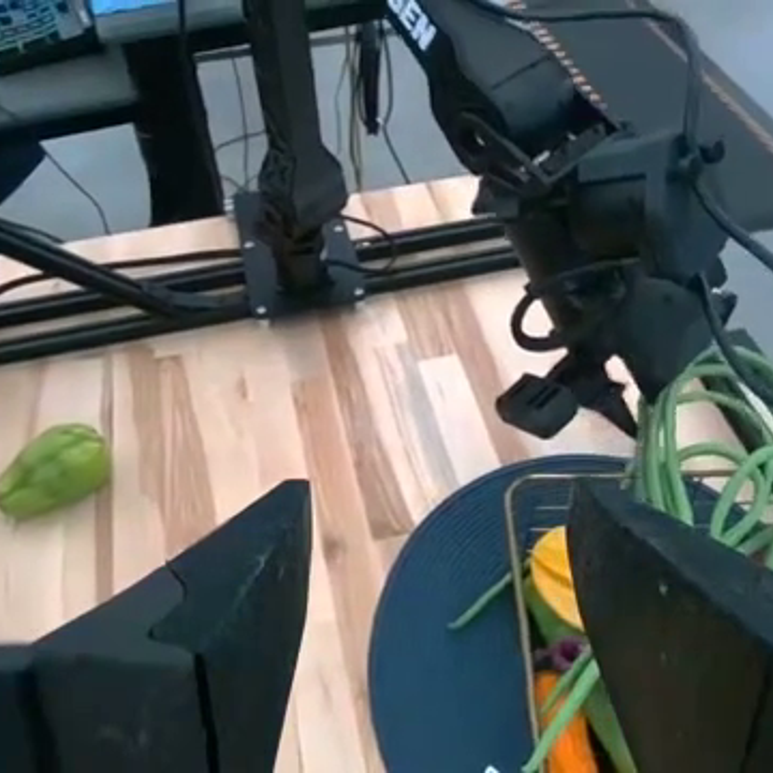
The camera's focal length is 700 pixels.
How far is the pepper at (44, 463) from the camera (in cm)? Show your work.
Real span ≈ 6.6 cm
Opposite edges: (32, 438), (66, 505)
Span in the image = √((66 − 32)² + (505 − 438)²) = 75 px
Distance = focal length × real span ÷ span in the image = 700 × 6.6 ÷ 75 = 61.6 cm
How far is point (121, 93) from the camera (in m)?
0.997
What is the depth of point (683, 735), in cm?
7.4
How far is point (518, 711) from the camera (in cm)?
51.7
